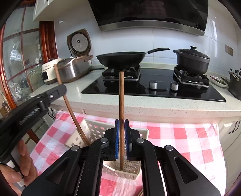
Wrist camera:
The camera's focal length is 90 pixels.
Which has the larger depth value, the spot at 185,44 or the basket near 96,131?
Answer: spot at 185,44
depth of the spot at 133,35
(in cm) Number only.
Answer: 66.9
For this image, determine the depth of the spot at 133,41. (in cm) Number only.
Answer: 70.6
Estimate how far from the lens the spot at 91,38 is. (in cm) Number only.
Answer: 75.5
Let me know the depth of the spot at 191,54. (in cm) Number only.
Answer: 33.6
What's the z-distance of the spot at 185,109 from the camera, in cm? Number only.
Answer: 27.1
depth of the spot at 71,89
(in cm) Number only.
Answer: 52.0
